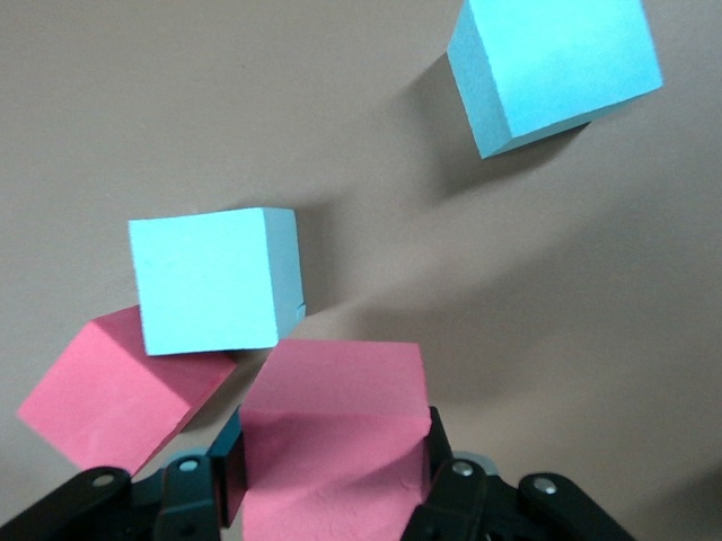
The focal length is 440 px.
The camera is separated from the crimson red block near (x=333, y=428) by 5.3 in.
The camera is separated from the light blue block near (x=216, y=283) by 7.2 in.
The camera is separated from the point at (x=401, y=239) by 9.4 in.
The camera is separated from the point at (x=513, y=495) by 4.3 in.
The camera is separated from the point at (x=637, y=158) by 8.9 in.
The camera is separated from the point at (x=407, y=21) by 8.8 in.
